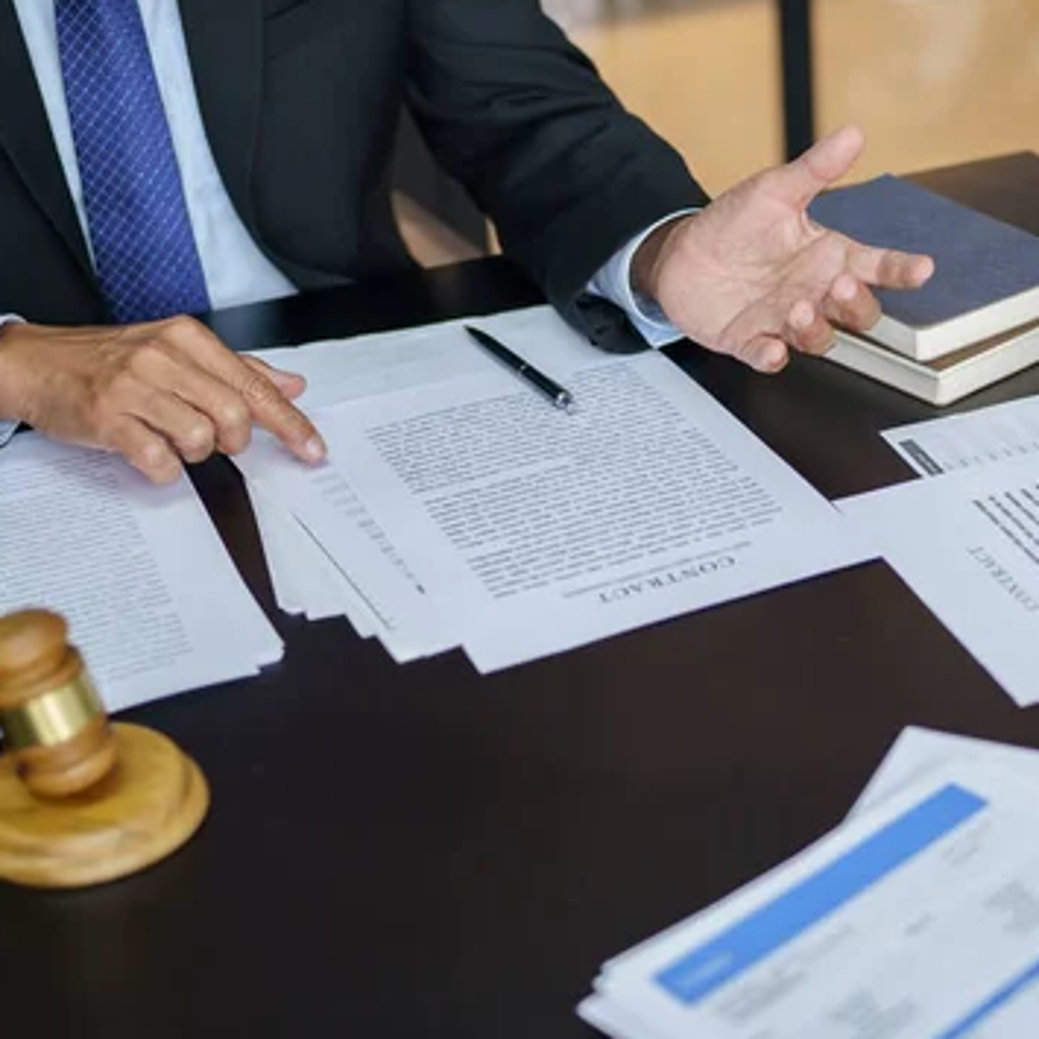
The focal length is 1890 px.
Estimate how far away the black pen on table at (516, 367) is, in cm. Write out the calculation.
Endpoints: (467, 326), (571, 409)
Actual size ≈ 9.8 cm
Size in the image = sqrt((571 - 467)^2 + (409 - 326)^2) = 133 px
Distance from the camera = focal length * actual size / size in the image = 1890 * 9.8 / 133 = 139.3 cm
